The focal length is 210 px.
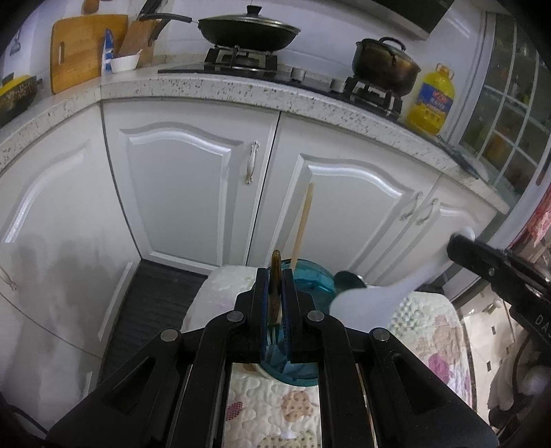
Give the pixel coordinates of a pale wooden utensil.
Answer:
(303, 224)

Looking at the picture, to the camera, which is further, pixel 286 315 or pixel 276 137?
pixel 276 137

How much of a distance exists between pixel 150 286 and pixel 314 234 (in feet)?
2.21

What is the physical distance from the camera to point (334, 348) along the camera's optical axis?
60 millimetres

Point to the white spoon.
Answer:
[372,300]

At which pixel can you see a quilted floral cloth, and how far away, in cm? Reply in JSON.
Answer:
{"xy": [272, 407], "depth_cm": 20.2}

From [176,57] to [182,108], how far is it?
2.106ft

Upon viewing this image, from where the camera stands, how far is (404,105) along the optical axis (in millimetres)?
735

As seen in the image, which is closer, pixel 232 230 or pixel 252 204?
pixel 252 204

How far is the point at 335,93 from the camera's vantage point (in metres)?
0.40

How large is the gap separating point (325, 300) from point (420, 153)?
389mm

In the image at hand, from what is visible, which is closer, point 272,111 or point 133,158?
point 272,111

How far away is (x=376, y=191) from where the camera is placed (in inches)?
18.92

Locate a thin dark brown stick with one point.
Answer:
[276,272]

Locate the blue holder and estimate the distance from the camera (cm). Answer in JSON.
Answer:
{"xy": [312, 276], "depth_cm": 21.9}

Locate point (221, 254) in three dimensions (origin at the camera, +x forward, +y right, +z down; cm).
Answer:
(70.1, -17.2, 9.8)

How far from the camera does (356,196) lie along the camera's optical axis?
498 millimetres

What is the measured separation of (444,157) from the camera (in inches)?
14.21

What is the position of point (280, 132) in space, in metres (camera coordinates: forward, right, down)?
(0.403, 0.016, -0.189)

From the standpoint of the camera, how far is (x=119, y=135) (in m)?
0.40

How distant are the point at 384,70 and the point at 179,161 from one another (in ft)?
2.04

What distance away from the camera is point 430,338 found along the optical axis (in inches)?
11.84
